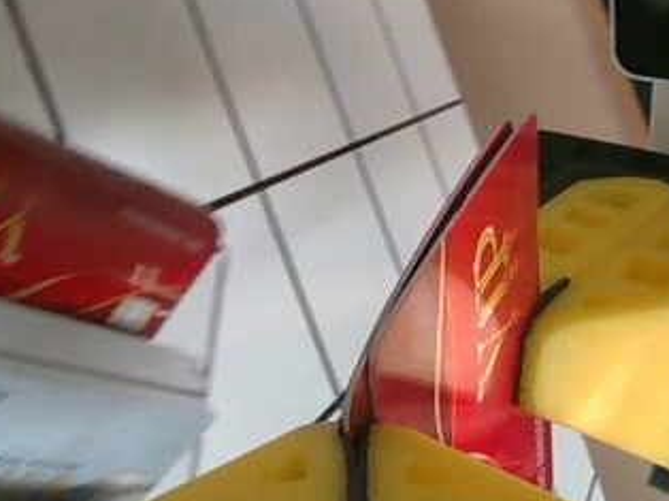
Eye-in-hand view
Question: Please tell me the depth of the spot at pixel (x=623, y=216) as seen from the camera.
Options: 24.8 centimeters | 36.3 centimeters | 16.9 centimeters | 53.2 centimeters
Answer: 16.9 centimeters

Question: Which is further off, the spot at pixel (x=382, y=128) or the spot at pixel (x=211, y=333)?
Options: the spot at pixel (x=211, y=333) | the spot at pixel (x=382, y=128)
Answer: the spot at pixel (x=382, y=128)

Question: Is it the spot at pixel (x=403, y=401) or the spot at pixel (x=563, y=455) that's farther from the camera?
Options: the spot at pixel (x=563, y=455) | the spot at pixel (x=403, y=401)
Answer: the spot at pixel (x=563, y=455)

